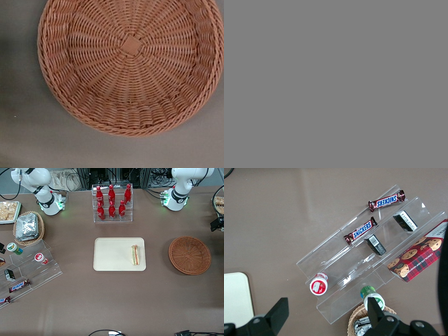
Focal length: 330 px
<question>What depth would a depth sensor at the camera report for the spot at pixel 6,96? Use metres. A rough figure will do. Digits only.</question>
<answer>0.63</answer>
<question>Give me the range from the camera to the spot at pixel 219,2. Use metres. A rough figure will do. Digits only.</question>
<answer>0.53</answer>
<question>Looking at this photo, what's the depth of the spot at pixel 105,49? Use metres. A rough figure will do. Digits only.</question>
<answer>0.57</answer>
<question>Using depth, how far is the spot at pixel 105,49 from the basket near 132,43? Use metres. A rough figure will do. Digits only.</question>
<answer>0.05</answer>
